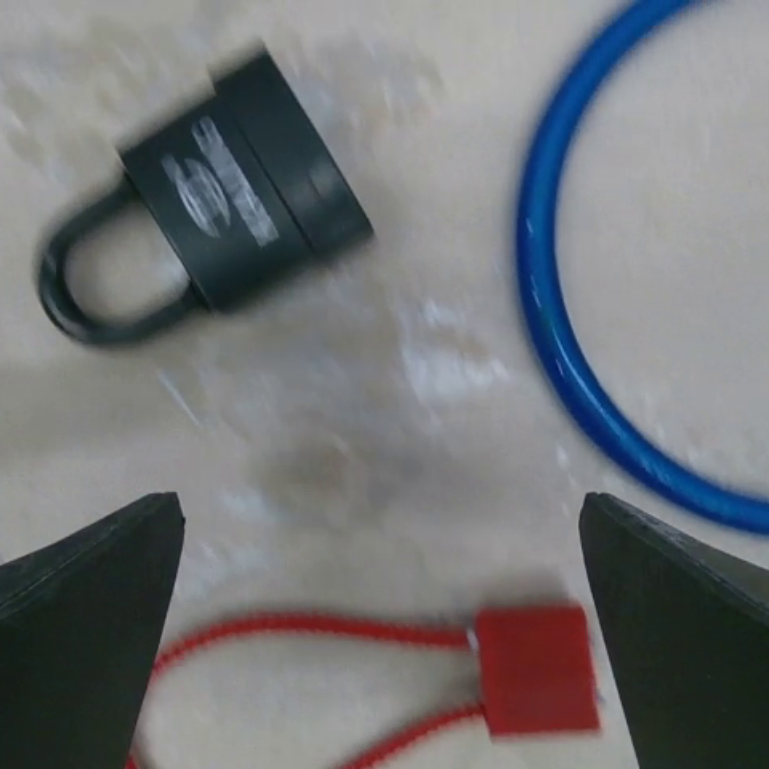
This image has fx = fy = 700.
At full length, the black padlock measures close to 0.09 metres.
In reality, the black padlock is 0.05 metres wide.
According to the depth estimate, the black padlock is 0.18 metres from the camera.
